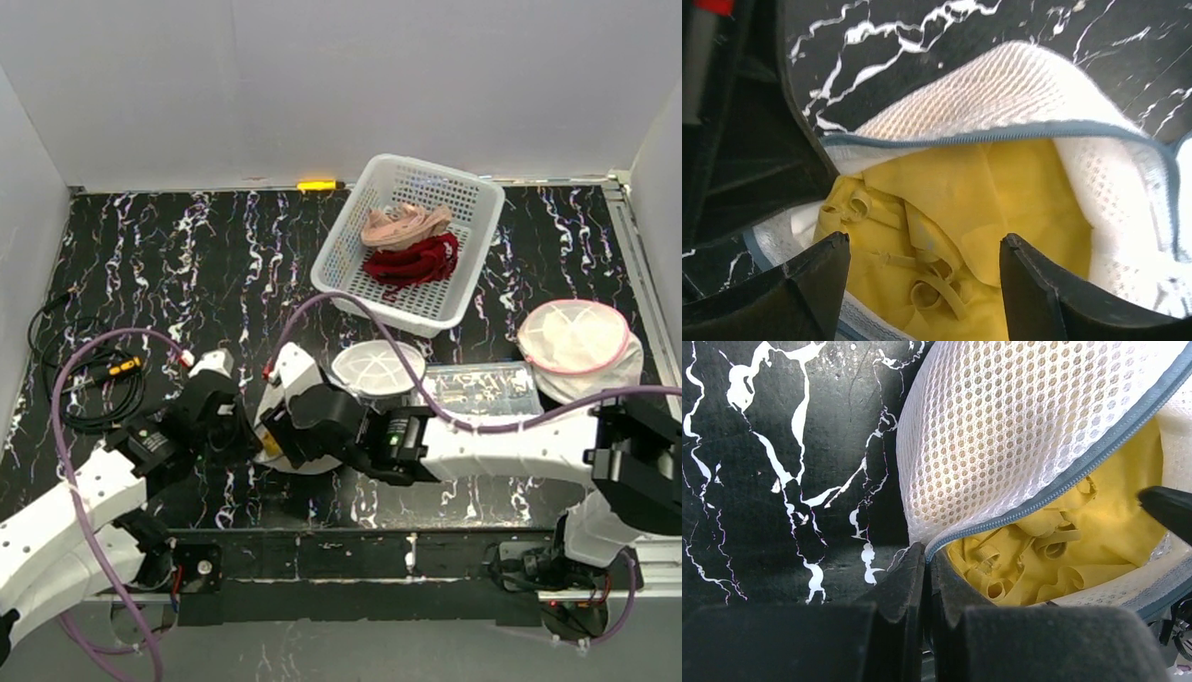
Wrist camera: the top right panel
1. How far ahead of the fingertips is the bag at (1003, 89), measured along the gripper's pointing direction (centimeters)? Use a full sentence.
Depth-wise, along the approach, the bag at (1003, 89) lies in front of the fingers by 6.6 cm.
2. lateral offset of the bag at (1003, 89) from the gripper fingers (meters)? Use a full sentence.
The lateral offset of the bag at (1003, 89) from the gripper fingertips is 0.036 m to the right.
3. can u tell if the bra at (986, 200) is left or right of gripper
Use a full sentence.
In the photo, the bra at (986, 200) is found to the right of the gripper.
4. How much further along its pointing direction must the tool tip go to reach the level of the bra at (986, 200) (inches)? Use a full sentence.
Measured along the approach axis, the fingertips are short of the bra at (986, 200) by 1.4 in.
